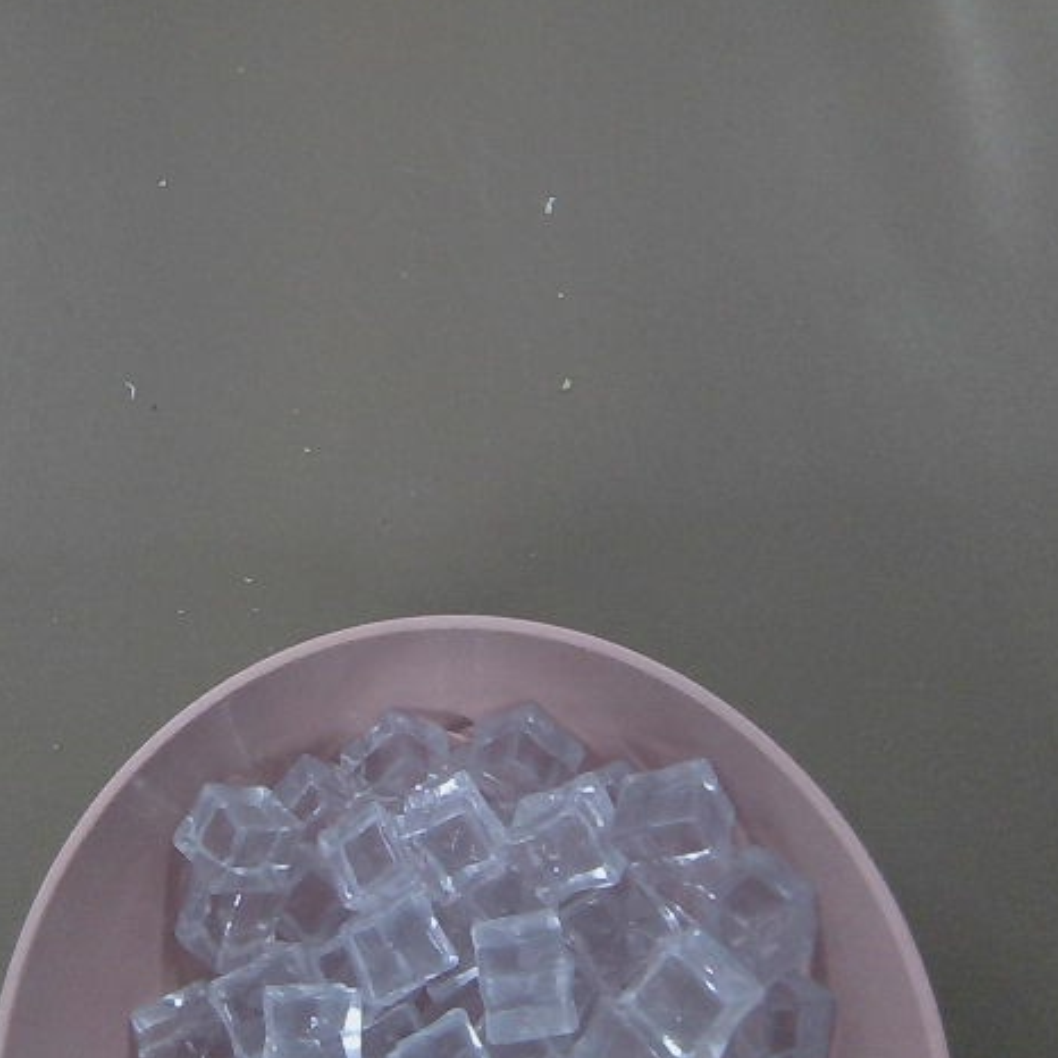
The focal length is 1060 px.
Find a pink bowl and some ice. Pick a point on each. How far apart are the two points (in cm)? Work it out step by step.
Pink bowl: pixel (98, 954), depth ≈ 25.5 cm
Ice: pixel (309, 1018), depth ≈ 25.3 cm
Difference across the image ≈ 5.3 cm
Depth difference = 25.5 − 25.3 = 0.2 cm
Straight-line distance = √(difference across the image² + depth difference²) = √(5.3² + 0.2²) = 5.3 cm
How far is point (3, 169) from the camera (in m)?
0.409
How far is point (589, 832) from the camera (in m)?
0.261
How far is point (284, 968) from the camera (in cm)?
26.5
